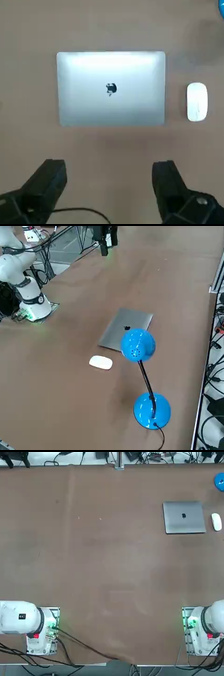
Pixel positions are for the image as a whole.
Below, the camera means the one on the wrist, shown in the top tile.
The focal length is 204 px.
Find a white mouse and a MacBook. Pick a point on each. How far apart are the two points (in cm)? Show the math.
White mouse: at (197, 102), depth: about 57.9 cm
MacBook: at (111, 89), depth: about 57.9 cm
Difference in the image plane: about 24.7 cm
Depth difference = 57.9 - 57.9 = 0.0 cm
Straight-line distance = sqrt(difference in the image plane^2 + depth difference^2) = sqrt(24.7^2 + 0.0^2) = 24.7 cm
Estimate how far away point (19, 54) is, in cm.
57.0
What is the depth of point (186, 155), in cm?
61.5
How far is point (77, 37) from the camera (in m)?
0.567
